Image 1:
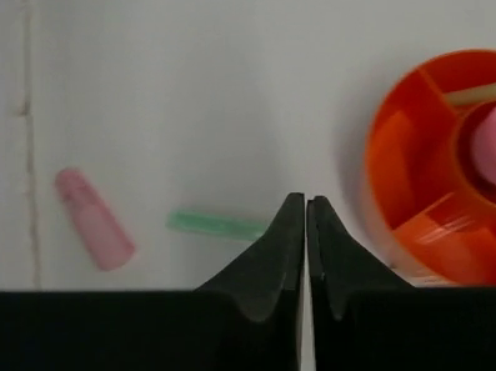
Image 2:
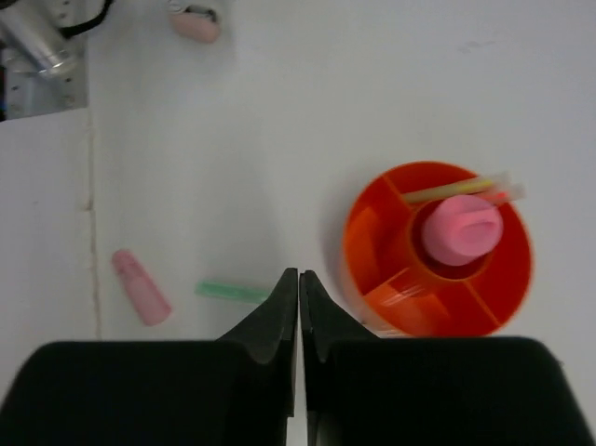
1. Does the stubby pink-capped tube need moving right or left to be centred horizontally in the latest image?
right
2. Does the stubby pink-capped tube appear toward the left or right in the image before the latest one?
left
